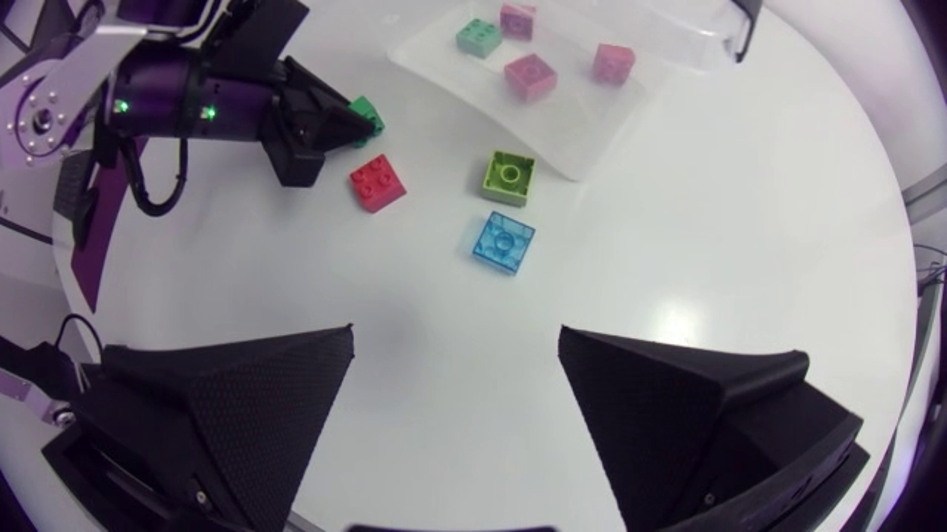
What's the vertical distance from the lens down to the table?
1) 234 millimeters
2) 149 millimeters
1)
